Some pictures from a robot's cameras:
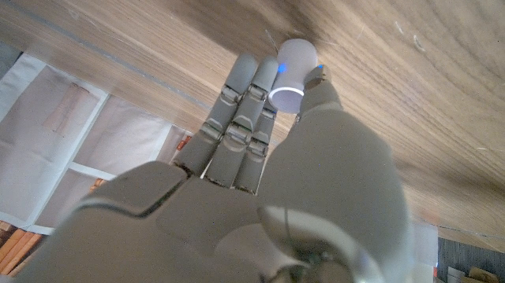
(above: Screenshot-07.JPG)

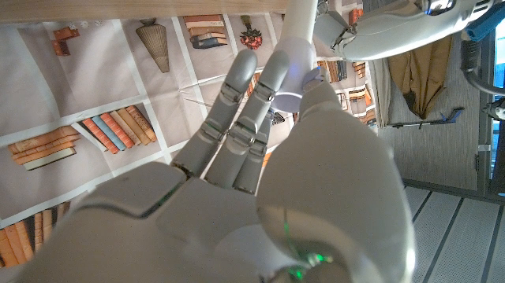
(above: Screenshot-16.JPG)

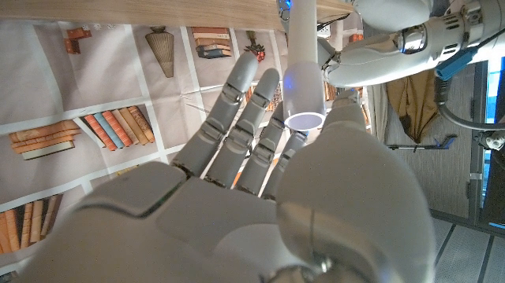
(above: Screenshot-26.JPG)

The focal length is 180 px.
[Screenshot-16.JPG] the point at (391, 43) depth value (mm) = 174
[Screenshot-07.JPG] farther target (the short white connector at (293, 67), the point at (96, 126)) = point at (96, 126)
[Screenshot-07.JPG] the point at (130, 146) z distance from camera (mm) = 508
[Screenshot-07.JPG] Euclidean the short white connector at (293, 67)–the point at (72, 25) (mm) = 315
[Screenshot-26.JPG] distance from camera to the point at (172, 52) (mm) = 536
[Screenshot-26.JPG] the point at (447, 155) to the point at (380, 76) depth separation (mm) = 1259
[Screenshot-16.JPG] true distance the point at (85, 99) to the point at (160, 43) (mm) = 235
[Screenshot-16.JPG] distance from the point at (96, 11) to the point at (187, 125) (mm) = 311
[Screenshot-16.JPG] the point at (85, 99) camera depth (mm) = 436
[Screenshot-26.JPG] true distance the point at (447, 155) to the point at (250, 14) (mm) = 1884
